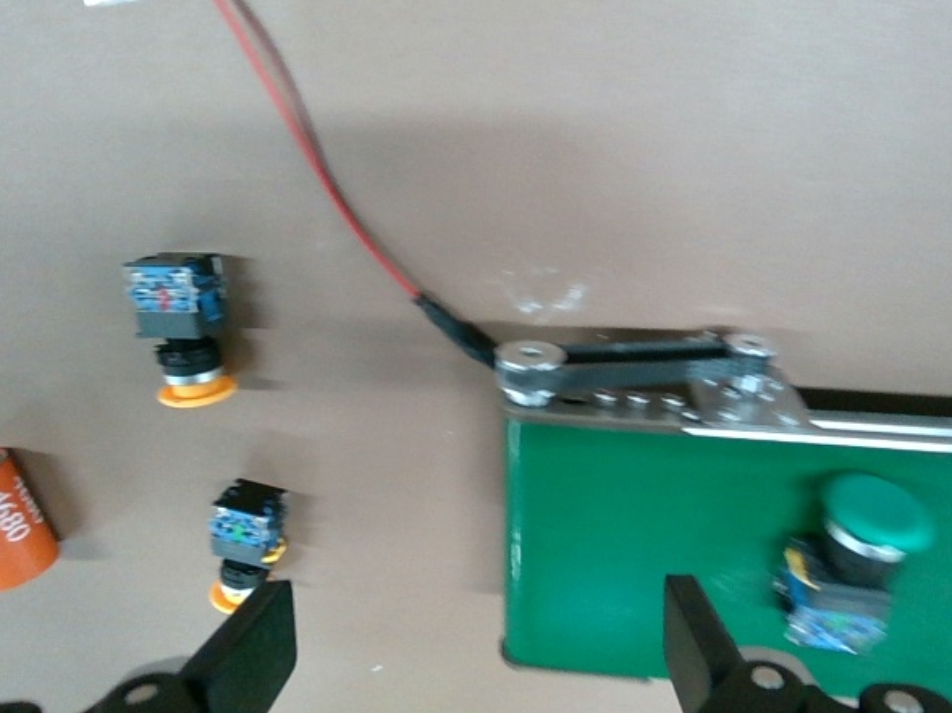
Pushing the green-capped button to the orange cylinder moves it, in depth from the camera, farther
If the robot picked up the green-capped button, it would carry it to the orange cylinder by moving it to the left in the frame.
